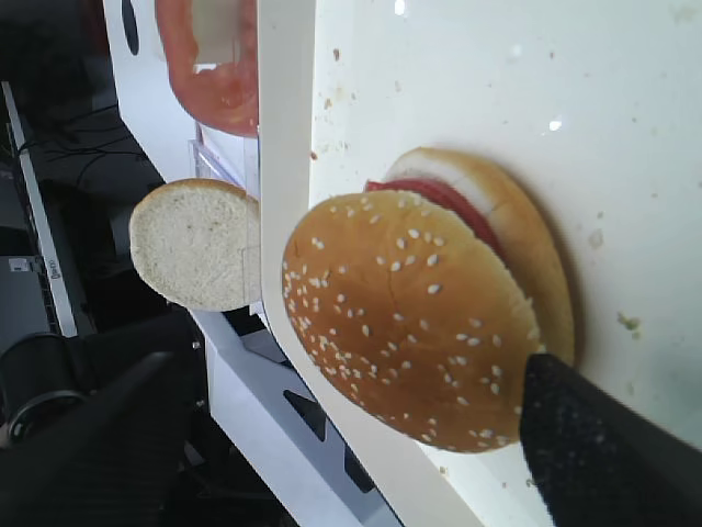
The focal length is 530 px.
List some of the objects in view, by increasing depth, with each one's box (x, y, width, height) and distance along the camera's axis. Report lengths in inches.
1. sesame seed burger bun: [385, 148, 190, 217], 5.6 in
2. red tomato slice: [364, 178, 138, 80], 5.9 in
3. red tomato slice: [156, 0, 103, 137], 10.5 in
4. plain bun half: [129, 179, 130, 132], 12.2 in
5. clear plastic container: [191, 125, 70, 181], 14.8 in

